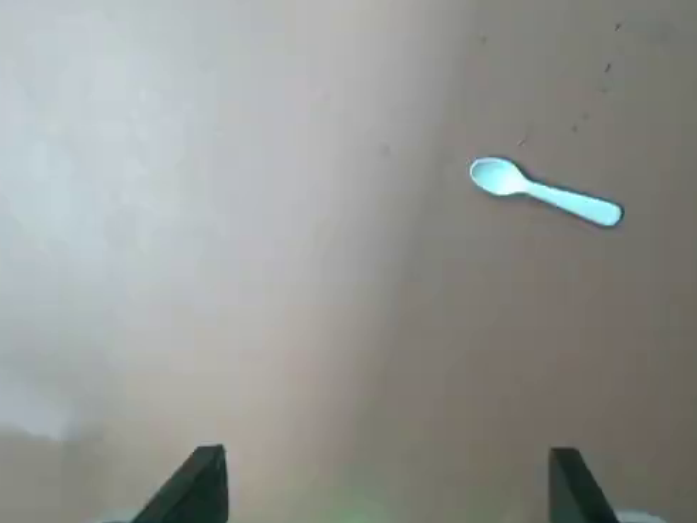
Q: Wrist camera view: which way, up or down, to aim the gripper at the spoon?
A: Up.
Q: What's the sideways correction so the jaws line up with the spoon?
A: Right 5.0 inches.
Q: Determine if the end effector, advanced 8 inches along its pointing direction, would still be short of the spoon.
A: Yes.
